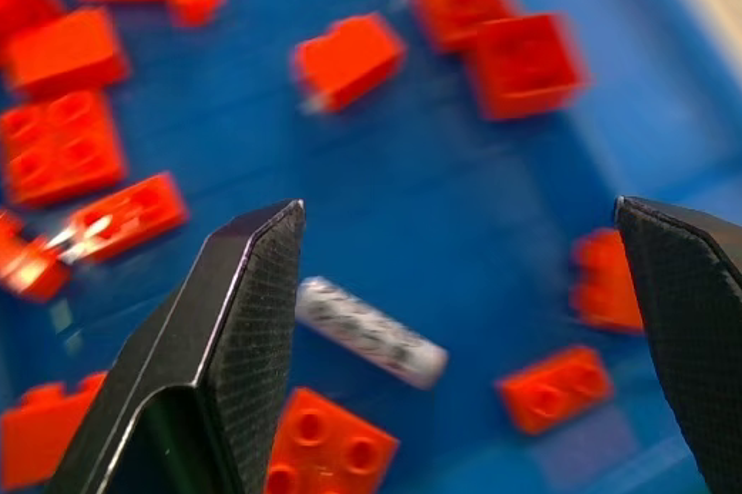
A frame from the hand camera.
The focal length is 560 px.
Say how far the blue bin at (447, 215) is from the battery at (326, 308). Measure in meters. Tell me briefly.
0.052 m or so.
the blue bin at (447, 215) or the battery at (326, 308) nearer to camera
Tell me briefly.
The battery is closest.
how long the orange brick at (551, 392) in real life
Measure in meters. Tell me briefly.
It measures roughly 0.031 m.
